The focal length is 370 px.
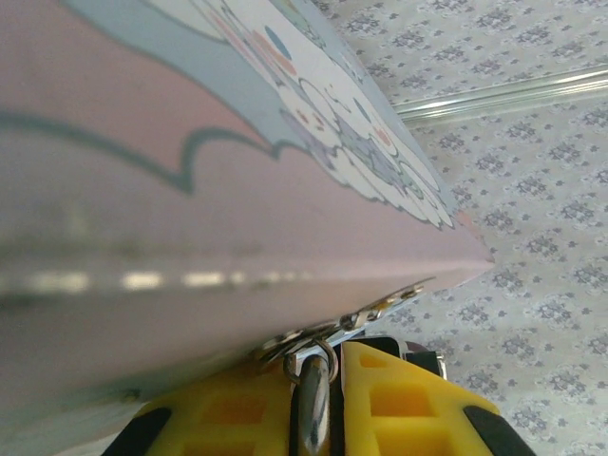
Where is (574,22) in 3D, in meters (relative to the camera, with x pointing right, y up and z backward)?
(0.420, 0.326, -0.583)

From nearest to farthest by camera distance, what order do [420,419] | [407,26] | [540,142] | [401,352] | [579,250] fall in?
[420,419] < [401,352] < [407,26] < [579,250] < [540,142]

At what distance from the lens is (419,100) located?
775mm

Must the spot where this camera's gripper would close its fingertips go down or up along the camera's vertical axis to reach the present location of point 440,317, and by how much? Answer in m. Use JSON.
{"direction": "down", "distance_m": 0.131}

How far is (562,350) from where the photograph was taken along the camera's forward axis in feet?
2.04

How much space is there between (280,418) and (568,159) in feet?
2.66

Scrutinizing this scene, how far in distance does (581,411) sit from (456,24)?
2.137 feet

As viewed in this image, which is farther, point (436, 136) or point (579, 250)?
point (436, 136)

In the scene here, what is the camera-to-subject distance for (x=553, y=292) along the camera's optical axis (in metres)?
0.65

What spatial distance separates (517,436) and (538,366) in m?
0.70

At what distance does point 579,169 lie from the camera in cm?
67.8

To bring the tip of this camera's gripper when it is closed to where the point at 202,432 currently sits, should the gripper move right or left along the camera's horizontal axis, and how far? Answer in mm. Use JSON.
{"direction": "left", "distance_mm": 18}

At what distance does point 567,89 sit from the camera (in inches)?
27.50

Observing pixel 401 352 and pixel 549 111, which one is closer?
pixel 401 352

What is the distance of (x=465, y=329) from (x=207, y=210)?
2.376ft

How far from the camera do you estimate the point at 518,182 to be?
27.88 inches

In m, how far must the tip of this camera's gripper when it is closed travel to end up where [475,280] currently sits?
0.68

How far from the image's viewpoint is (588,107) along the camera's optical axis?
696mm

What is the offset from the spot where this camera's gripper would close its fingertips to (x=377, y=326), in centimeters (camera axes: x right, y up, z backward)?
(13.3, -15.6, -63.4)

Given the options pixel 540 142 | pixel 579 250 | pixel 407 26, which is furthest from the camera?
pixel 540 142

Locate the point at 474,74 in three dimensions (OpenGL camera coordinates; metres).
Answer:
(0.315, 0.292, -0.702)

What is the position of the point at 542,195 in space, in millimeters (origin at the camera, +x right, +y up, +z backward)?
(437, 62, -688)

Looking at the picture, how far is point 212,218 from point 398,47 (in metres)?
0.69

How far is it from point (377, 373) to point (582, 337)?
2.349 feet

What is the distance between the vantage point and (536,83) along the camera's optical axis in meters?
0.71

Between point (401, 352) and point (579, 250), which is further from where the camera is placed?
point (579, 250)

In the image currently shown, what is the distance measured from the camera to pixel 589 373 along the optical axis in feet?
1.97
